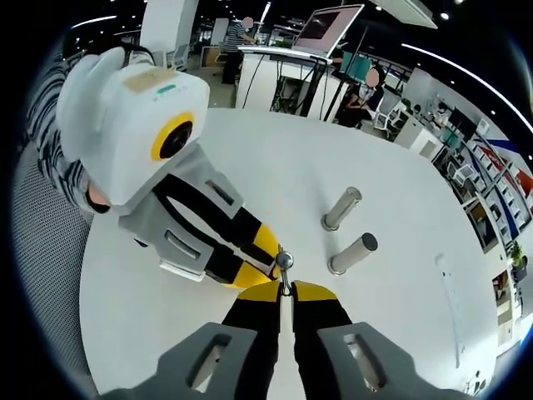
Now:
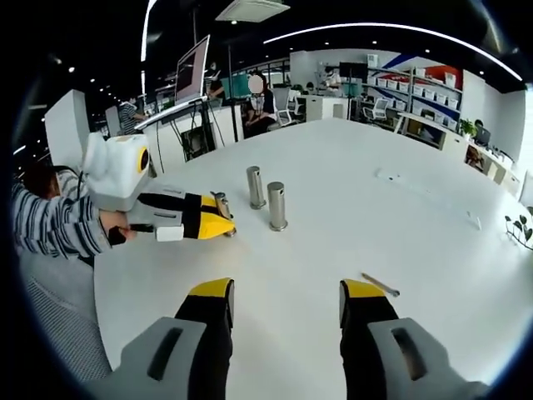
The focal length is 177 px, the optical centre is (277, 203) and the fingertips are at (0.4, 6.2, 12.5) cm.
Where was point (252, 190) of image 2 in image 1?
[337, 210]
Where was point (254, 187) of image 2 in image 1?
[340, 209]
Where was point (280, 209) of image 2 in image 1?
[353, 260]
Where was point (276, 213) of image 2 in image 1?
[347, 260]
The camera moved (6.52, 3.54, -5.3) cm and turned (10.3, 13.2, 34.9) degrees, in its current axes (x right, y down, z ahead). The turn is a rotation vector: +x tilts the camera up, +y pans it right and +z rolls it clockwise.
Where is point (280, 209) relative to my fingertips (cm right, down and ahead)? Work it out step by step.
Same point in image 1: (353, 260)
Lens distortion: too large to triangulate
Estimated depth ≈ 21.7 cm
Right of the camera = (x - centre x) · depth / focal length = (280 - 277) · 21.7 / 177 = 0.4 cm
Down from the camera = (y - centre y) · depth / focal length = (209 - 203) · 21.7 / 177 = 0.7 cm
Offset = (right, down, depth) - fingertips = (0.4, 0.7, 21.7) - (0.4, 6.2, 12.5) = (0.0, -5.5, 9.2) cm
Would closing now pinch that exact spot? no
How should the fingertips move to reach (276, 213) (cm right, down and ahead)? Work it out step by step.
Same point in image 1: (347, 260)
Lens distortion: too large to triangulate
Estimated depth ≈ 22.1 cm
Right of the camera = (x - centre x) · depth / focal length = (276 - 277) · 22.1 / 177 = -0.1 cm
Down from the camera = (y - centre y) · depth / focal length = (213 - 203) · 22.1 / 177 = 1.2 cm
Offset = (right, down, depth) - fingertips = (-0.1, 1.2, 22.1) - (0.4, 6.2, 12.5) = (-0.5, -5.0, 9.6) cm
Would closing now pinch that exact spot? no
